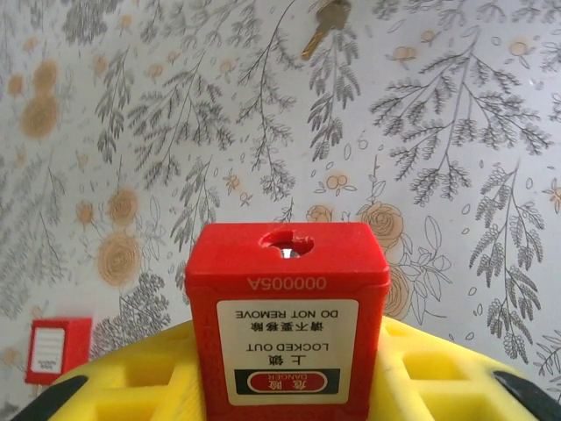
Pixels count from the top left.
### The red padlock at column 287, row 324 is it farther from camera than the tag at column 57, row 349? Reply YES or NO.
NO

### The key at column 320, row 22 is it farther from camera than the spot at column 531, row 62? Reply YES or NO.
YES

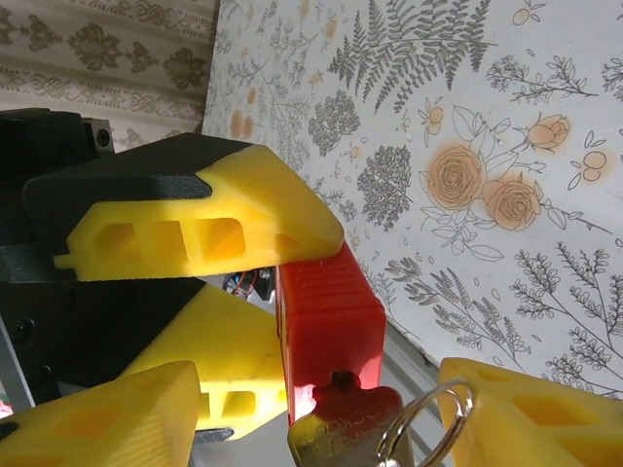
### The red padlock at column 329, row 316 is it farther from camera than the spot at column 169, row 33? Reply YES or NO.
NO

### The key at column 336, row 436 is it farther from camera than the spot at column 335, row 203? Reply YES or NO.
NO

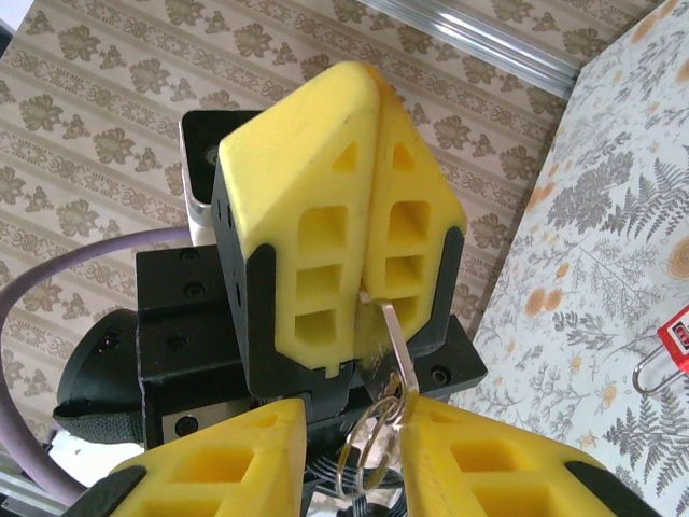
### The spot at column 165, row 425 is it farther from camera than the spot at column 461, row 305? Reply YES or NO.
NO

### The spot at column 308, row 292 is it farther from camera than the spot at column 70, row 26? Reply YES or NO.
NO

